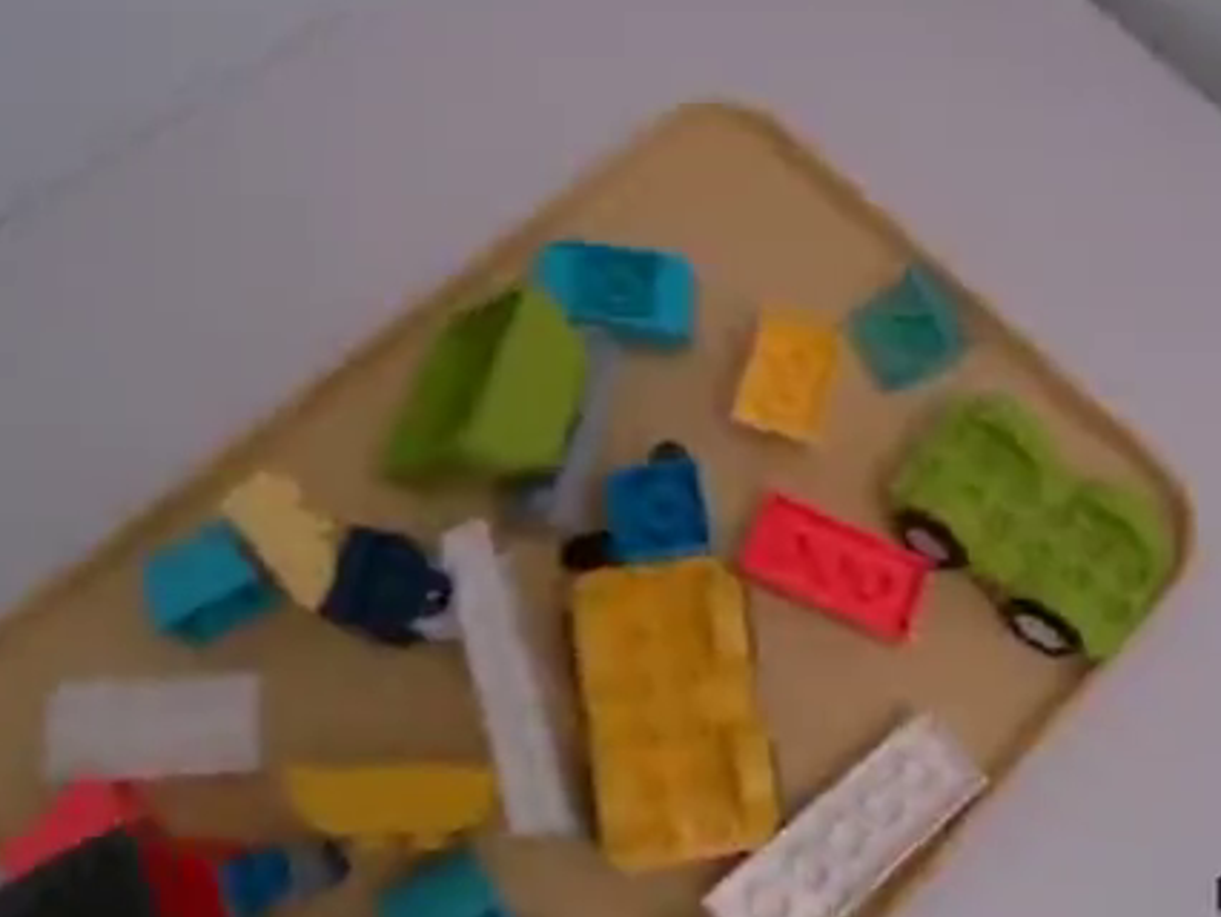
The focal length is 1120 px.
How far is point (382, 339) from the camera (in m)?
0.411
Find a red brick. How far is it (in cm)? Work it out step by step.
Position in the image: (832, 565)
Edge pixels: (749, 529), (920, 604)
Size in the image = √((920 − 749)² + (604 − 529)²) = 187 px
Actual size ≈ 6.5 cm
Depth = focal length × actual size ÷ size in the image = 1120 × 6.5 ÷ 187 = 38.9 cm
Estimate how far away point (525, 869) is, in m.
0.355
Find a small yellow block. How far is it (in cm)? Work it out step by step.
Position in the image: (786, 379)
Edge pixels: (744, 361), (832, 386)
Size in the image = √((832 − 744)² + (386 − 361)²) = 91 px
Actual size ≈ 3.3 cm
Depth = focal length × actual size ÷ size in the image = 1120 × 3.3 ÷ 91 = 40.6 cm
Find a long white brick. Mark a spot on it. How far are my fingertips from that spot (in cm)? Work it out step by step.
Where the fingertips would meet: at (706, 887), depth ≈ 9.5 cm
Long white brick: at (846, 838), depth ≈ 36.2 cm
Ahead = object depth − fingertip depth = 36.2 − 9.5 = 26.7 cm
Right of the fingertips ≈ 4.7 cm
Down from the fingertips ≈ 8.1 cm
Distance = √(ahead² + right² + down²) = √(26.7² + 4.7² + 8.1²) = 28.3 cm
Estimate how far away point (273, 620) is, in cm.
37.5
